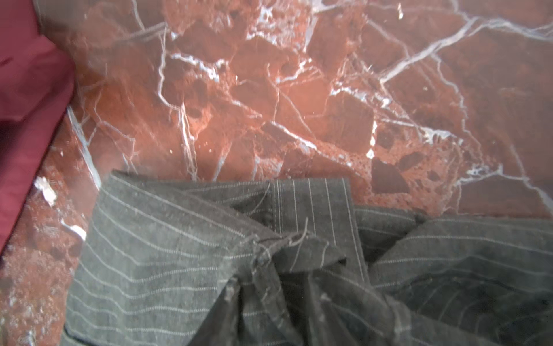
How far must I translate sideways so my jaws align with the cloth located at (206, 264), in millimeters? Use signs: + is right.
-30
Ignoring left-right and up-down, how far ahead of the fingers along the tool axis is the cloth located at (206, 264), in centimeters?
0.5
